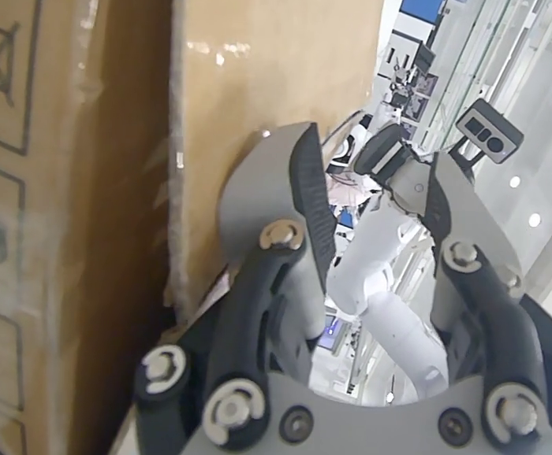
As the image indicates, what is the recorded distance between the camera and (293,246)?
9.0 cm

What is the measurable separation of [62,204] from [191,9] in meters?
0.05

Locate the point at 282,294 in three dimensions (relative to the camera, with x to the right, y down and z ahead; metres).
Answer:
(0.002, 0.014, 0.087)

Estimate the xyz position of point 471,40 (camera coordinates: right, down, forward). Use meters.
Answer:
(3.230, -3.153, 5.483)

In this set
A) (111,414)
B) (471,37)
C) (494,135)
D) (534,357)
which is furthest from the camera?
(471,37)

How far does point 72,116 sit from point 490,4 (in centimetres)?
703.3

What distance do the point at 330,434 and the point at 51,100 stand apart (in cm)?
7.4

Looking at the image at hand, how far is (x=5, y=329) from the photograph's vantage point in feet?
0.35

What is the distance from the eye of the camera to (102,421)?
13.6 cm

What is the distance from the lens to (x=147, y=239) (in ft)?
0.37

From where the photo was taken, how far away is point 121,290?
0.369 feet

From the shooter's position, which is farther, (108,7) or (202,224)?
(202,224)

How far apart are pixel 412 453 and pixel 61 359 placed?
85 mm

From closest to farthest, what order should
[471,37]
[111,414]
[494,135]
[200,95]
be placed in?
[200,95], [111,414], [494,135], [471,37]

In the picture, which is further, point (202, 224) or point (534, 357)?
point (202, 224)

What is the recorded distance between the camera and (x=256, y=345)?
7.6 cm

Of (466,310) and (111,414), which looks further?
(111,414)

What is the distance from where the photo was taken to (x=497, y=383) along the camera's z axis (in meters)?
0.06

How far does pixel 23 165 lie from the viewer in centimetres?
8.2

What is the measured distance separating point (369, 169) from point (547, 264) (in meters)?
6.28

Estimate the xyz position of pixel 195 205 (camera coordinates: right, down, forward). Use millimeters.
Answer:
(-19, -5, 97)

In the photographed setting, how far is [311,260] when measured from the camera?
0.09 metres

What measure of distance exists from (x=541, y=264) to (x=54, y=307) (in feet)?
21.79
